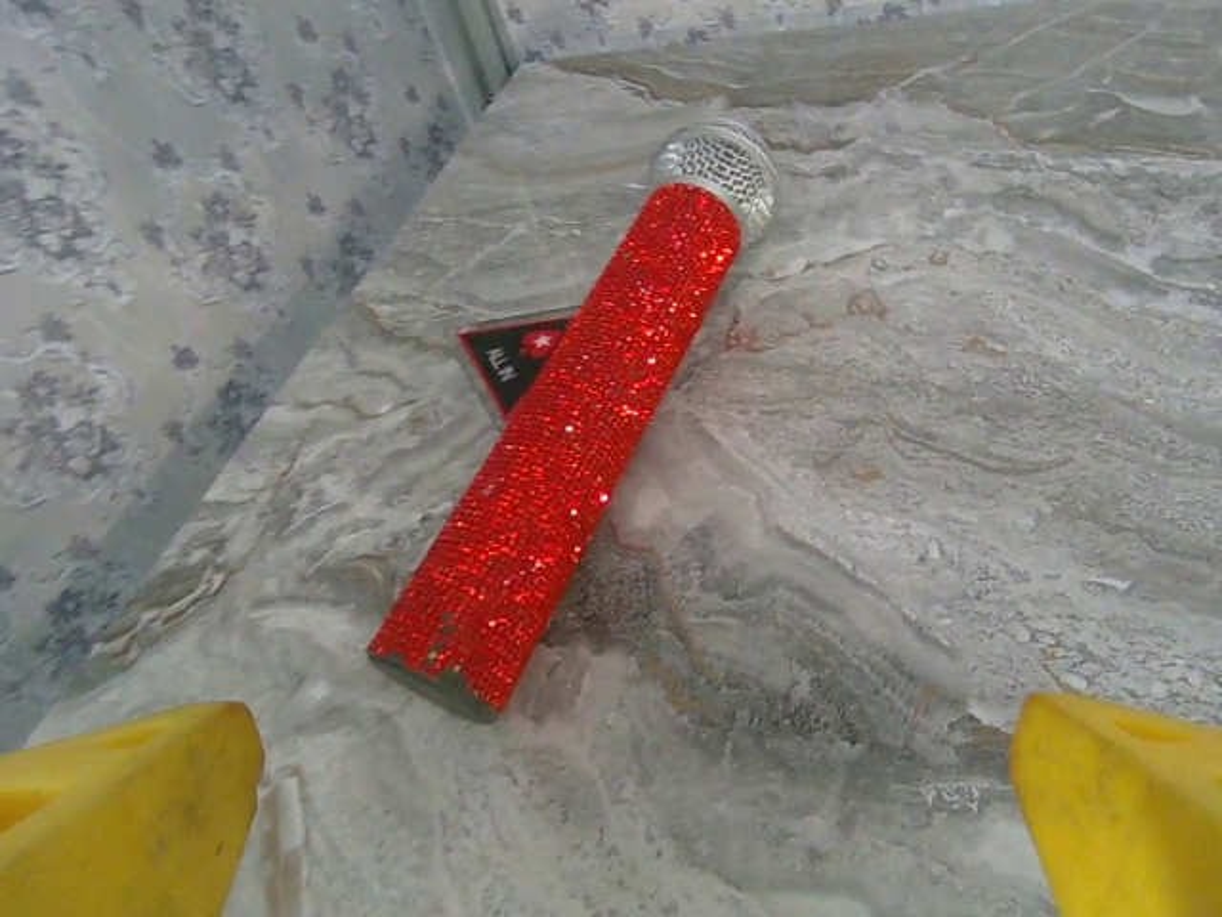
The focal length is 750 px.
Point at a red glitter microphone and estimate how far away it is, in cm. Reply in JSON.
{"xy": [573, 432], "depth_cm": 21.4}
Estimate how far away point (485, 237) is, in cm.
35.8
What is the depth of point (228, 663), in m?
0.239
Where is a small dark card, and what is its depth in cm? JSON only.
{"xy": [512, 356], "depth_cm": 28.6}
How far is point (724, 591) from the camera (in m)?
0.211
